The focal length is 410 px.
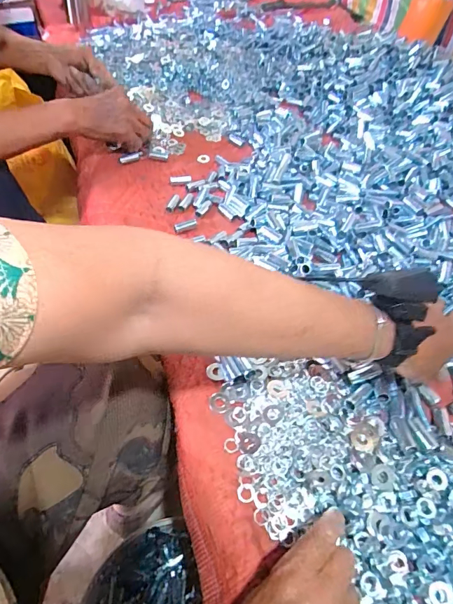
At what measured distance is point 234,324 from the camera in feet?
0.950

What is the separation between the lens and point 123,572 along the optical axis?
51.7cm

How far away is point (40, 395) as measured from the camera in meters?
0.387

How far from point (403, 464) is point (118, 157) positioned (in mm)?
606

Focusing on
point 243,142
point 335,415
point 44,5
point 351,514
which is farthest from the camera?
point 44,5

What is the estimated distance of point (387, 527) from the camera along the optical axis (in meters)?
0.341

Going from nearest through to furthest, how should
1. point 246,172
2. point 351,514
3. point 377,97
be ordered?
point 351,514, point 246,172, point 377,97

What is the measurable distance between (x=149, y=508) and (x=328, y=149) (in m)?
0.713

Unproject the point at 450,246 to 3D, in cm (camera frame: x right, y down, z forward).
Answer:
(31.3, -7.7, 57.1)

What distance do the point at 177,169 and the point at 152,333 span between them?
0.474m

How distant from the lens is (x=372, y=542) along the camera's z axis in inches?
13.19

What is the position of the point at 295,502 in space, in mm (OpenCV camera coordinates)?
(59, 173, 355)

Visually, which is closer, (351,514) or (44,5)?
(351,514)

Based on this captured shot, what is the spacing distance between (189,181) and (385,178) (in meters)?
0.315

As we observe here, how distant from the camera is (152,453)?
450 mm

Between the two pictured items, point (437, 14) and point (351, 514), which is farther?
point (437, 14)

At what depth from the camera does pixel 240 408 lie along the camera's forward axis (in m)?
0.410

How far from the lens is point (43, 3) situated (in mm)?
1149

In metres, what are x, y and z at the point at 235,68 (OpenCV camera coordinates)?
(0.021, -0.533, 0.921)

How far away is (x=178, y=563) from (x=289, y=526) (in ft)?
0.769

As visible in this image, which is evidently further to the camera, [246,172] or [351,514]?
[246,172]

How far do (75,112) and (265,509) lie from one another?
1.973 ft

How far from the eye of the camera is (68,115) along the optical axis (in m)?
0.613
